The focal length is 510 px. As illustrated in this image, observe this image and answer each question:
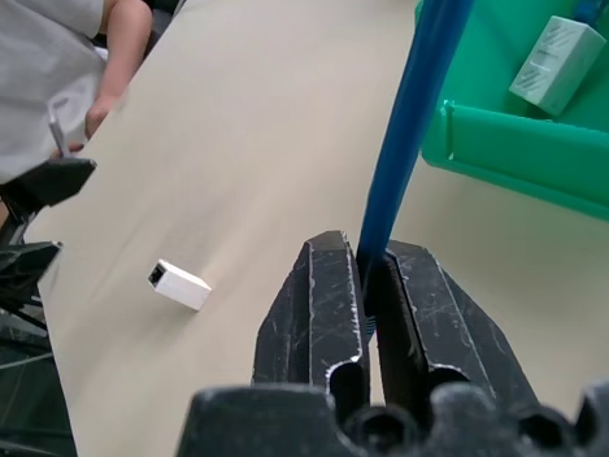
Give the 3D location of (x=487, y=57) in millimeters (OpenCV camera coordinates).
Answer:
(79, -74, 220)

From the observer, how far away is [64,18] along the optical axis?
3.573 feet

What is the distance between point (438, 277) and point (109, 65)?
1207mm

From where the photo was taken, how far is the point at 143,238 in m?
0.435

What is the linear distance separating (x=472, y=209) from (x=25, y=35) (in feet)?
3.573

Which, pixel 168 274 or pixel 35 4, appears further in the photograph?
pixel 35 4

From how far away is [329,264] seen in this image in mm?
87

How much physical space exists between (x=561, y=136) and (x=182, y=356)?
251mm

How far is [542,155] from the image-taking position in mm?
184

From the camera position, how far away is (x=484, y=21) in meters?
0.213

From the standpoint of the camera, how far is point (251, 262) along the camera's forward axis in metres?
0.322

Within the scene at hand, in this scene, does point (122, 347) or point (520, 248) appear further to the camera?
point (122, 347)

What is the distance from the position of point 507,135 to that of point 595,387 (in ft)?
0.487

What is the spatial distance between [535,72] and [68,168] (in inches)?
12.48

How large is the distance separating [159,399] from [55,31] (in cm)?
101.1

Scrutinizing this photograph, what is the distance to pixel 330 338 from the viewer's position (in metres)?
0.069

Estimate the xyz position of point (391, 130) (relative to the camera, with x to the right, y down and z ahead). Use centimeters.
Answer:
(1.4, -1.6, 8.3)

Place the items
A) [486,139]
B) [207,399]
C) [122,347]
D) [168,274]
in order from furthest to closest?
[122,347]
[168,274]
[486,139]
[207,399]

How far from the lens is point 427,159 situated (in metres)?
0.227

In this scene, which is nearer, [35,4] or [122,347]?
[122,347]

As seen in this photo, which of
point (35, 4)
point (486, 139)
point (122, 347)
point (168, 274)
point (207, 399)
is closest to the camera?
point (207, 399)

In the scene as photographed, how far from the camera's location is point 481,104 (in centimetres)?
22.5

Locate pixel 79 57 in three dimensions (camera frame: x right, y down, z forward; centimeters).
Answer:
(-48.4, -36.9, 112.6)
